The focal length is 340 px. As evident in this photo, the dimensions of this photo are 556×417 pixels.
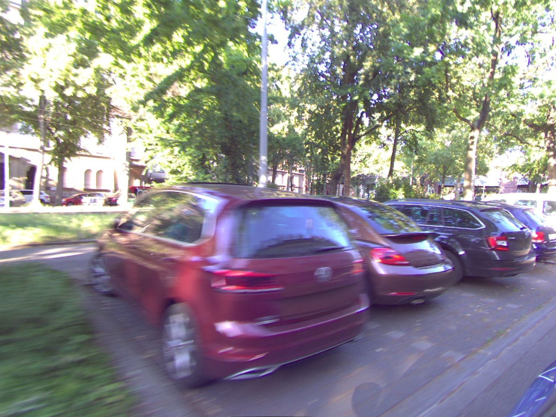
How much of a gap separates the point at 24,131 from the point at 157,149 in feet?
61.0

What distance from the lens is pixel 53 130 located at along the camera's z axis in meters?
26.4

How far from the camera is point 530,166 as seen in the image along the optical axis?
44.8 metres

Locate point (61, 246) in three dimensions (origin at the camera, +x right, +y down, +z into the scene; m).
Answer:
(-4.96, 0.83, 7.84)

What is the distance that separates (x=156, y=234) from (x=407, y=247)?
301 centimetres

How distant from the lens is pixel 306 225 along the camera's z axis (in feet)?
8.98

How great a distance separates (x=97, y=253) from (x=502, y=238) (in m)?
6.32

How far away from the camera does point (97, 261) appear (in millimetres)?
4833

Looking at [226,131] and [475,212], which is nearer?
[475,212]

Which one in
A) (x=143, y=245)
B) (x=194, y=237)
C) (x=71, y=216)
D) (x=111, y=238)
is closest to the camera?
(x=194, y=237)

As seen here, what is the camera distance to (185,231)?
2.93m

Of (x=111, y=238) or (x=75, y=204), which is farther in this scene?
(x=75, y=204)

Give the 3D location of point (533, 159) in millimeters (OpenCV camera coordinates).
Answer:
(32258, -5942, 44146)

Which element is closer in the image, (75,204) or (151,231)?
(151,231)

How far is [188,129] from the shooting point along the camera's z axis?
54.8ft

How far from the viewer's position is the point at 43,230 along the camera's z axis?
28.2ft

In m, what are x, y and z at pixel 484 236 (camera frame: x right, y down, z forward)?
(3.40, 0.45, 5.76)

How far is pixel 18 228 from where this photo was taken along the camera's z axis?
27.3 ft

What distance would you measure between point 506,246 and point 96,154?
1638 inches

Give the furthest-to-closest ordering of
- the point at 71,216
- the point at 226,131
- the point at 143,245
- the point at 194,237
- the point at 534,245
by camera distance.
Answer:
the point at 226,131 > the point at 71,216 > the point at 534,245 > the point at 143,245 > the point at 194,237

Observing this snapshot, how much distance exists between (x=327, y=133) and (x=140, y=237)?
14930 mm

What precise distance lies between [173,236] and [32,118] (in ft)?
93.8

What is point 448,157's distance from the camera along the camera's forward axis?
29577mm
